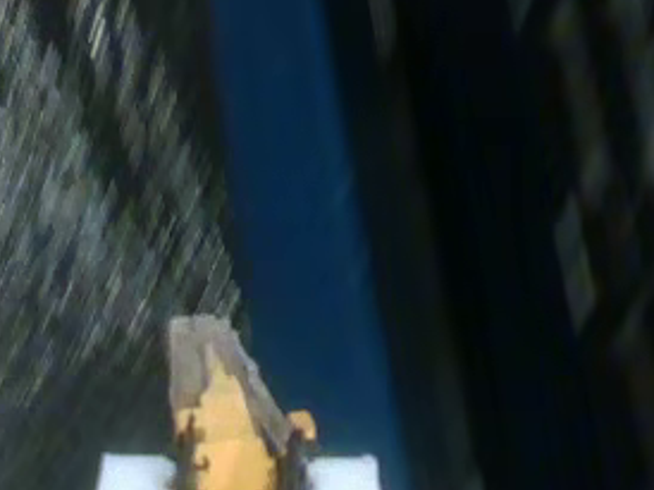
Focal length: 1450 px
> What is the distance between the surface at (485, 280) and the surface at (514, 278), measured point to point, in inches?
0.5 in.
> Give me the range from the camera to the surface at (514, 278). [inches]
22.7 in.
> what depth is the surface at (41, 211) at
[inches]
19.1 in.
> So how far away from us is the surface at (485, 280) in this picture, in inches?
22.6 in.
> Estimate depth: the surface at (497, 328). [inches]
22.5 in.
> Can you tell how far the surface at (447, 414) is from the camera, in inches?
22.6 in.
